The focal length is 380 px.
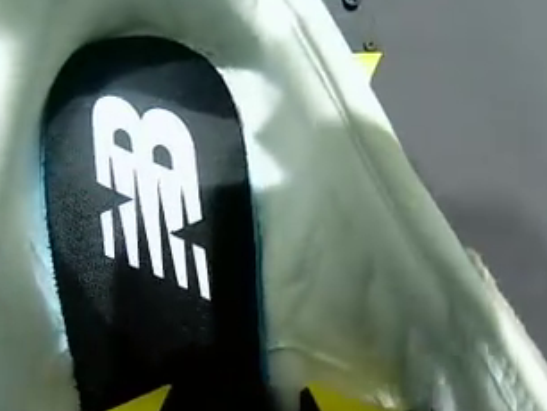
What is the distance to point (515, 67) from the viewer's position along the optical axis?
0.153m

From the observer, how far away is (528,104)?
0.487 ft

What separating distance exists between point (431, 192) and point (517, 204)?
4.3 centimetres

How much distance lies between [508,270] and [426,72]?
0.090 metres

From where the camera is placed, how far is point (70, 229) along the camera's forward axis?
90 mm

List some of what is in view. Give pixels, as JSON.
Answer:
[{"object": "insole", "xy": [151, 217]}]

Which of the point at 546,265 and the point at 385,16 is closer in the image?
the point at 546,265

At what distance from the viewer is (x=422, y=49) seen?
0.502 ft

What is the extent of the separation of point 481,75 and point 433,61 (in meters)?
0.025

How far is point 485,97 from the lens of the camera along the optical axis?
5.85 inches

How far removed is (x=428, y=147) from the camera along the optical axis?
0.143m

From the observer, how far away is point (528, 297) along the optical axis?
0.429 feet

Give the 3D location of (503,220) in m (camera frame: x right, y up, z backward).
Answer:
(0.096, -0.003, -0.137)

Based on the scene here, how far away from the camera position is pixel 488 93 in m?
0.149

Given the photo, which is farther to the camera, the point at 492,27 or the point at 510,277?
the point at 492,27

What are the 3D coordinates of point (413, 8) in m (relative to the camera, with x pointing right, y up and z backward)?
(0.069, 0.097, -0.158)

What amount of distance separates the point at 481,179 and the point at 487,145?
16mm

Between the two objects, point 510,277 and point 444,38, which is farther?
point 444,38
